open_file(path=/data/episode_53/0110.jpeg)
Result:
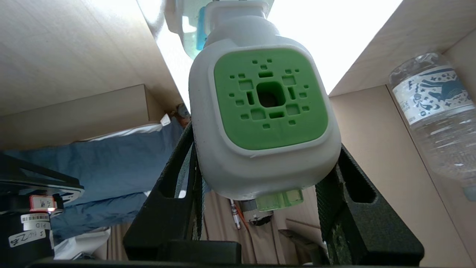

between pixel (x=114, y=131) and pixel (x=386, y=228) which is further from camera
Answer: pixel (x=114, y=131)
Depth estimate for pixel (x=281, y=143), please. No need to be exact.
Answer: about 3 inches
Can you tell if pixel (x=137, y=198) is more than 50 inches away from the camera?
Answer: yes
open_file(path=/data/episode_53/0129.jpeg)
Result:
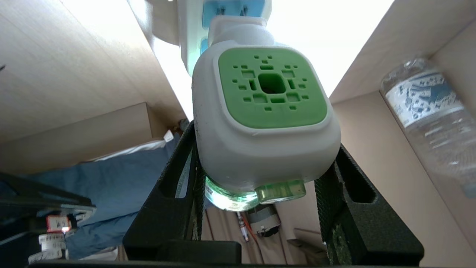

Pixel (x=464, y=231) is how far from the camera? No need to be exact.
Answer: about 13 inches
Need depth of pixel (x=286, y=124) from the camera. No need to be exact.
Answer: about 3 inches
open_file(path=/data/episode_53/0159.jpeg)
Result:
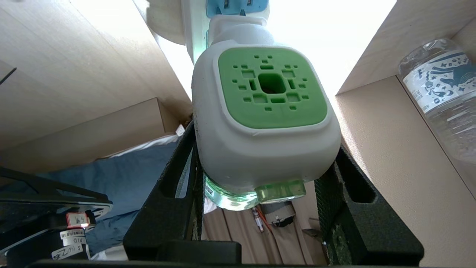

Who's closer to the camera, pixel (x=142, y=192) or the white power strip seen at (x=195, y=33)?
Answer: the white power strip seen at (x=195, y=33)
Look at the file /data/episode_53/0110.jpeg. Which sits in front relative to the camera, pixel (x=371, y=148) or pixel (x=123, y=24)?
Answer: pixel (x=371, y=148)
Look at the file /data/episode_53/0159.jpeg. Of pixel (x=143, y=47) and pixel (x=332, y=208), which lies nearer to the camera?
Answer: pixel (x=332, y=208)
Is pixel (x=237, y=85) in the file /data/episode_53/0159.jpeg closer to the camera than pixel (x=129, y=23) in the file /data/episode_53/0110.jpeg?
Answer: yes
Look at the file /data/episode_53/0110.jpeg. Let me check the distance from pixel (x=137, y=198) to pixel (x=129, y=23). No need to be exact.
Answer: about 46 inches
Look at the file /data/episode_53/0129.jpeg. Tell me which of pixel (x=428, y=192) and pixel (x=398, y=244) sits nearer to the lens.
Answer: pixel (x=398, y=244)
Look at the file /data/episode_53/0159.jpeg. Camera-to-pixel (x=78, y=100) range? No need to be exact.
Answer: about 54 inches
